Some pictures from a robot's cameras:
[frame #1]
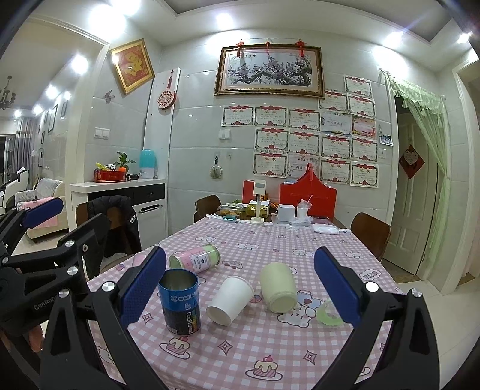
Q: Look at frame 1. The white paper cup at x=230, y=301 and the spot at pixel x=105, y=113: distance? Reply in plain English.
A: Roughly 166.7 cm.
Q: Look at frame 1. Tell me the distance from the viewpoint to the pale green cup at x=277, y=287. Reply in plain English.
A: That's 32.5 cm.
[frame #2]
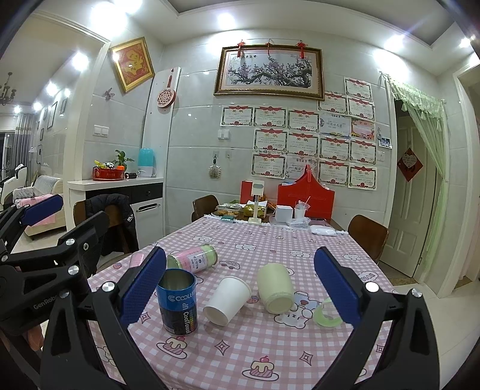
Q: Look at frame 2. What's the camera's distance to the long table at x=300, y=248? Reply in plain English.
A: About 69.2 cm from the camera.
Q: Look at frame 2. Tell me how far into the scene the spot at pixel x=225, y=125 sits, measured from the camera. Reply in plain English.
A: Somewhere near 151.5 cm.
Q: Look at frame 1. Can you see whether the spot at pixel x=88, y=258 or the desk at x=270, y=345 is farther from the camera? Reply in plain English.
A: I'd go with the spot at pixel x=88, y=258.
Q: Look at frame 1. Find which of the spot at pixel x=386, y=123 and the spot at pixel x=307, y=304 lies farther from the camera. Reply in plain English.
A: It's the spot at pixel x=386, y=123.
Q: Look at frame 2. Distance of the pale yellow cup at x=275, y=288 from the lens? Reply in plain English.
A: Its depth is about 32.8 cm.
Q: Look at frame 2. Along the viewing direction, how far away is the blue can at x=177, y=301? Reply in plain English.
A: I'd say 23.0 cm.
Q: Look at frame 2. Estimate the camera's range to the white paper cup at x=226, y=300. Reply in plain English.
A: Roughly 29.5 cm.
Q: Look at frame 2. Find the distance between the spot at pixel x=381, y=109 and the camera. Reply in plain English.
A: The spot at pixel x=381, y=109 sits about 115.3 cm away.
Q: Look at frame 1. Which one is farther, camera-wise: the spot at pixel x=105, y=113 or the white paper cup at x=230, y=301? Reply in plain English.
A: The spot at pixel x=105, y=113 is deeper.
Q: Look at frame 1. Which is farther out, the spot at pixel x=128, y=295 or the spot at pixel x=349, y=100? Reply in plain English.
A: The spot at pixel x=349, y=100 is further away.
